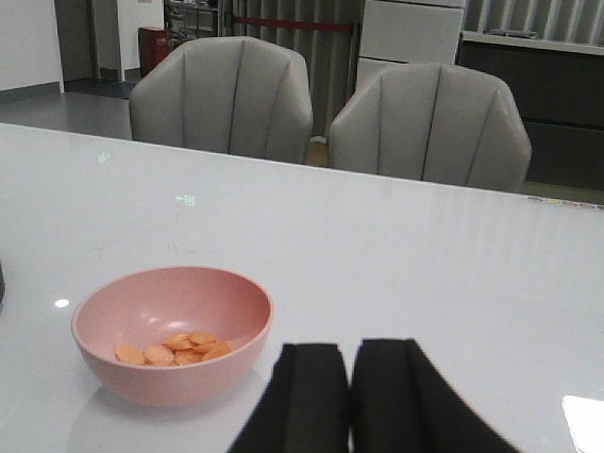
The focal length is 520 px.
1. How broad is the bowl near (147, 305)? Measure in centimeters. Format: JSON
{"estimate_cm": 12.0}
